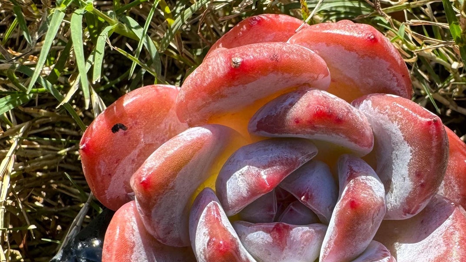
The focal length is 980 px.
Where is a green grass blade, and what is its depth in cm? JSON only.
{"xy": [80, 52], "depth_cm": 18.9}
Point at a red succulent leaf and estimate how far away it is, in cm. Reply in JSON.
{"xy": [246, 79], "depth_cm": 17.1}
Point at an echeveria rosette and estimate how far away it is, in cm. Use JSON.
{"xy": [284, 209], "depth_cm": 18.4}
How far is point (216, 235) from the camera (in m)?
0.170
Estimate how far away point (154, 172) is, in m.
0.169
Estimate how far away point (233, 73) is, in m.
0.169
